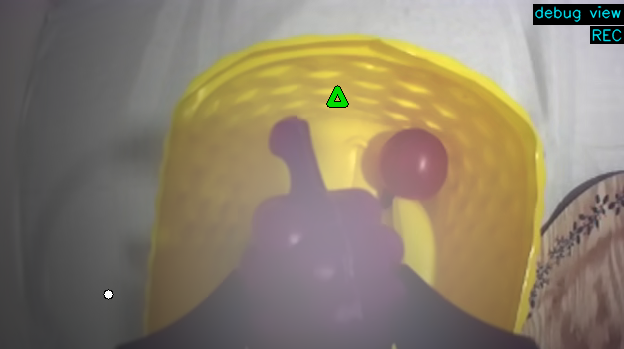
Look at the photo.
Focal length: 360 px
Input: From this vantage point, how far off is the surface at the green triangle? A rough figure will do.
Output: 9 inches.
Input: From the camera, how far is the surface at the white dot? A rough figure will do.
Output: 12 inches.
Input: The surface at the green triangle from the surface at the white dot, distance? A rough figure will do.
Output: 11 inches.
